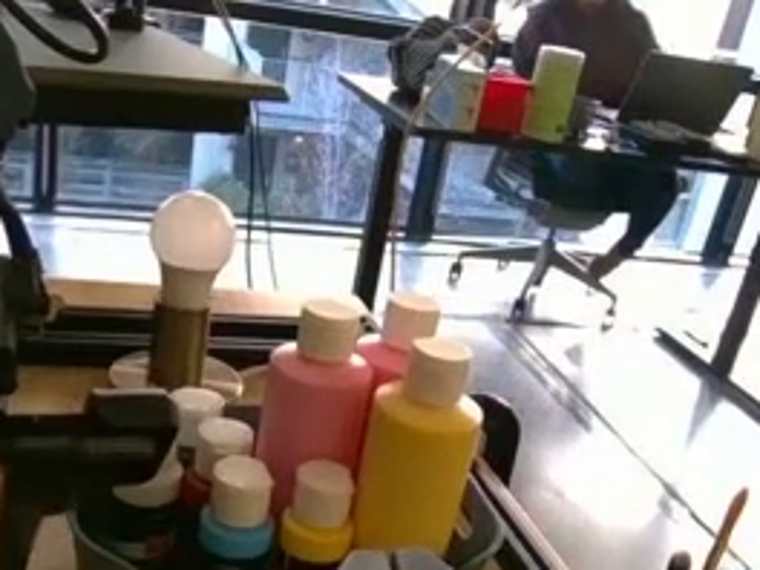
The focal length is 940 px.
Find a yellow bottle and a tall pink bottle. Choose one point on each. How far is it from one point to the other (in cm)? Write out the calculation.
Yellow bottle: pixel (418, 453), depth ≈ 41.2 cm
Tall pink bottle: pixel (318, 424), depth ≈ 43.3 cm
Offset in the image plane ≈ 4.6 cm
Depth offset = 43.3 − 41.2 = 2.1 cm
Total distance = √(offset in the image plane² + depth offset²) = √(4.6² + 2.1²) = 5.1 cm
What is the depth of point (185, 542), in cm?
45.1
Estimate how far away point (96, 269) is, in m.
3.073
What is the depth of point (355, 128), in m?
3.581
